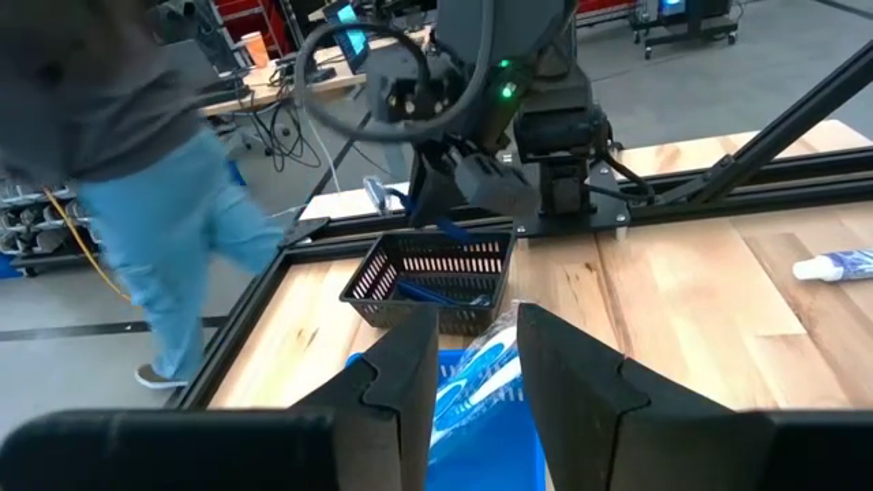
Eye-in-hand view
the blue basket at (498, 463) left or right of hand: right
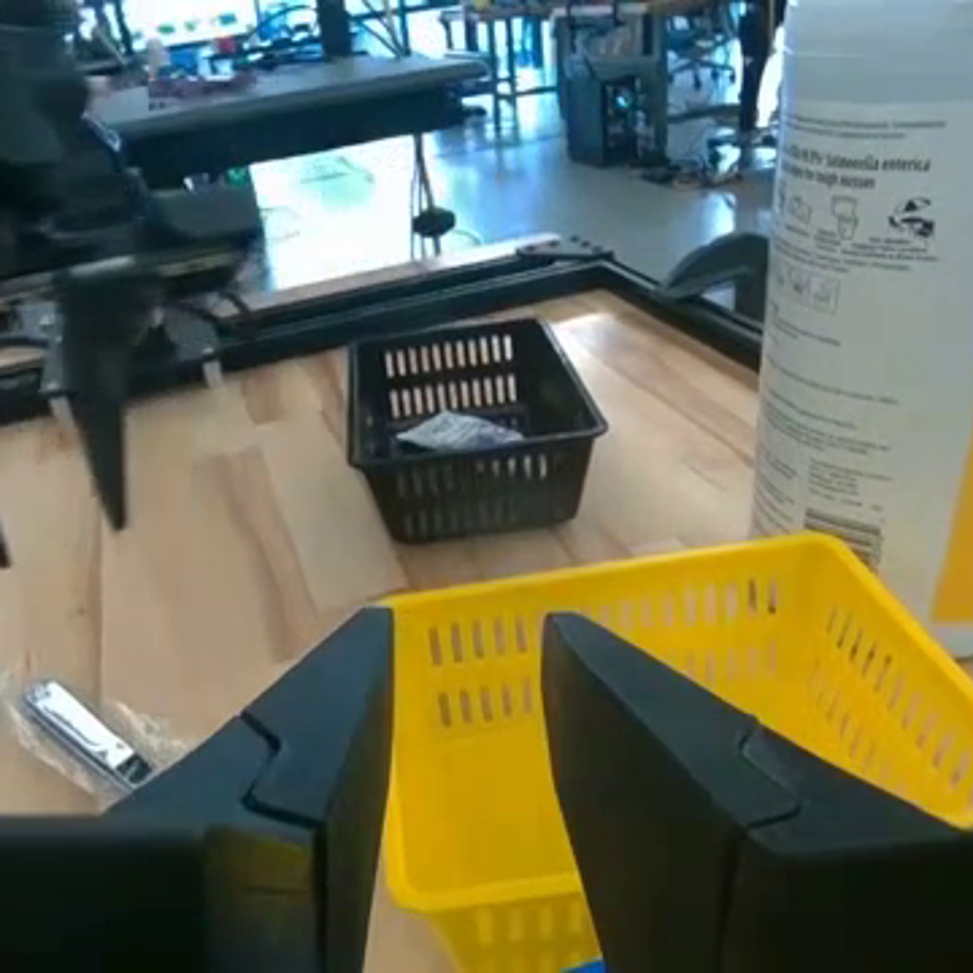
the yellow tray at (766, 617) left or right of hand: right
